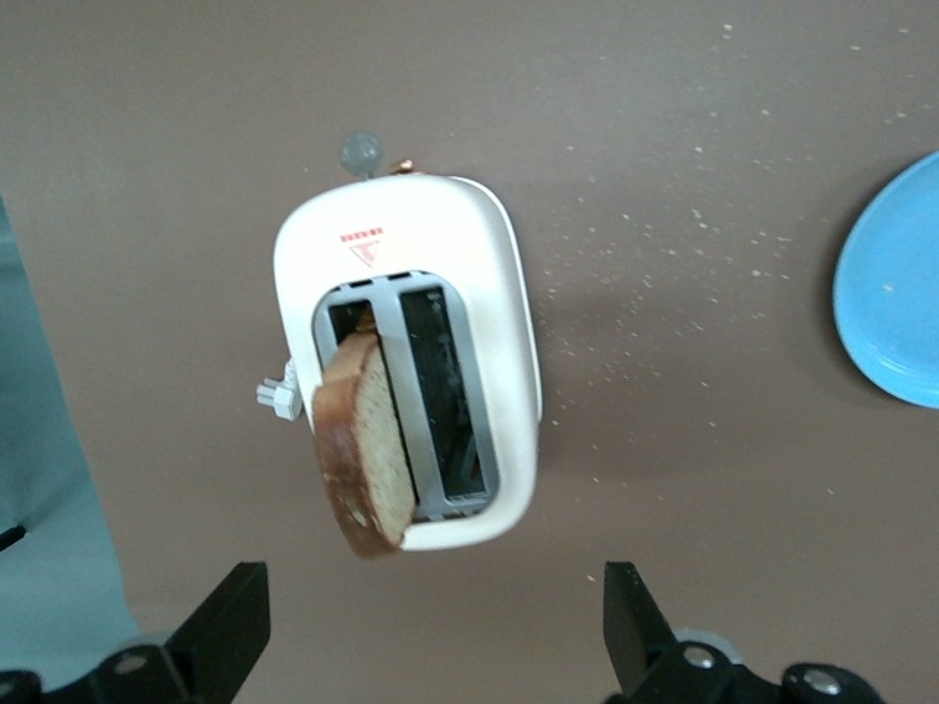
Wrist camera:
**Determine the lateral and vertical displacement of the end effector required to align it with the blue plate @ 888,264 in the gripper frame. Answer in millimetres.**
Right: 319 millimetres, up: 109 millimetres

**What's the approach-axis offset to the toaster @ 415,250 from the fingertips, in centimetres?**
Approximately 14.4 centimetres

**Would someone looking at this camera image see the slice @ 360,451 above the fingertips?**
Yes

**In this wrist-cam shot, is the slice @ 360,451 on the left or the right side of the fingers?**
Left

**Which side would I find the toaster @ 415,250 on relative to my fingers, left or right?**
Left

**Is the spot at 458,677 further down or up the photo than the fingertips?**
Down

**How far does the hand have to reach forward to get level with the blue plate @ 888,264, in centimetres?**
Approximately 26.8 centimetres

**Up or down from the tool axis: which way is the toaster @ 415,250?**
Up

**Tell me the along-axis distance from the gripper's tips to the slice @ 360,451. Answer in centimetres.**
Approximately 9.5 centimetres

